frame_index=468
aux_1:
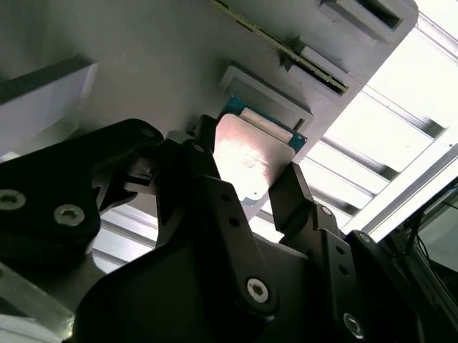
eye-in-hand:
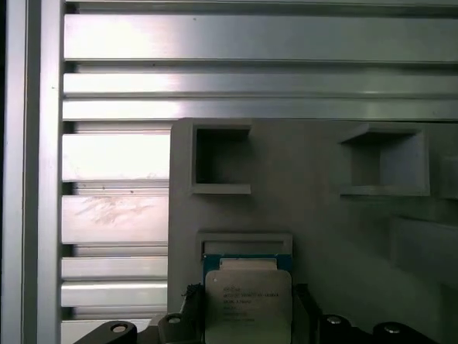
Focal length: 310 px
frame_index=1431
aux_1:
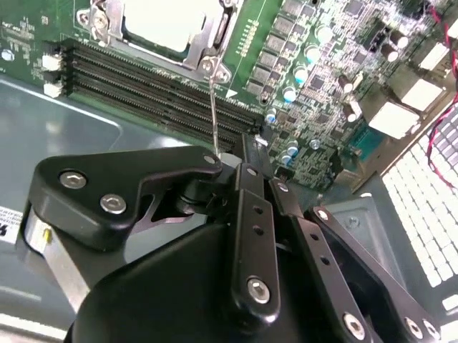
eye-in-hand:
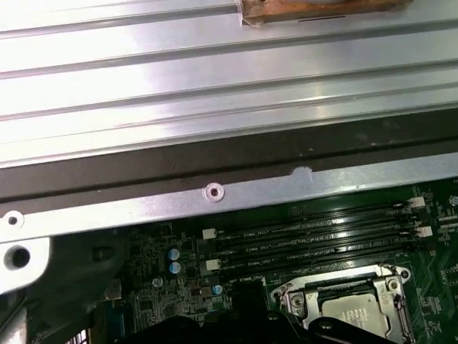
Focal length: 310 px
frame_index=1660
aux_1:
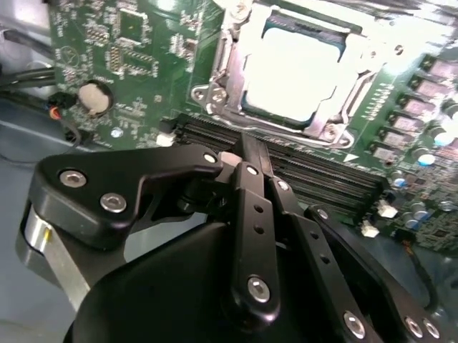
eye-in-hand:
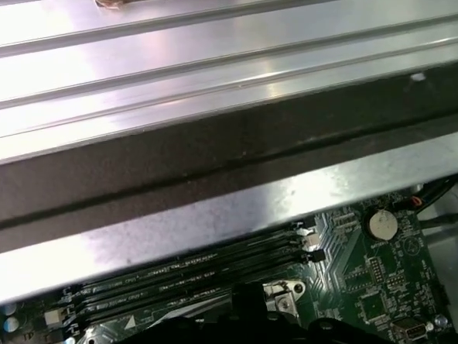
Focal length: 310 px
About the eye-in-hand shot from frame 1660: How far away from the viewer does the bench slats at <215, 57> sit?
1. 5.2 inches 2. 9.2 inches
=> 2.
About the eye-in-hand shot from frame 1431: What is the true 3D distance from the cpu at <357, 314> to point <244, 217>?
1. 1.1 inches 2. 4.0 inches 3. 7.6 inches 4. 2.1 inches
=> 2.
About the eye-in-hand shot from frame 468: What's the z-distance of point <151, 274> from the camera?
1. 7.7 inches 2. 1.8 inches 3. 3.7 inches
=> 1.
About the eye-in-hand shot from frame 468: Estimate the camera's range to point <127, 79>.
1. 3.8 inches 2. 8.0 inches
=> 2.
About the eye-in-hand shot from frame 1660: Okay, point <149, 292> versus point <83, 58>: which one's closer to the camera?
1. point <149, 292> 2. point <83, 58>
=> 1.
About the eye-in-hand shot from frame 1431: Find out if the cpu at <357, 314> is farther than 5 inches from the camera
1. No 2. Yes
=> 2.
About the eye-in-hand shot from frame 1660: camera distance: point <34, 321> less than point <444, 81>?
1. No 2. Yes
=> 1.
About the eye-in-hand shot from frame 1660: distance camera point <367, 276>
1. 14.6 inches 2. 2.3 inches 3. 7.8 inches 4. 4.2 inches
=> 3.
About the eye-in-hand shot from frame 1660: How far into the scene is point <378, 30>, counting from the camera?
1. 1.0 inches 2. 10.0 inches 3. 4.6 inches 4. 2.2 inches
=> 2.
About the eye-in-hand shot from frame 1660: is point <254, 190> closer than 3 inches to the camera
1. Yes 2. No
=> 1.
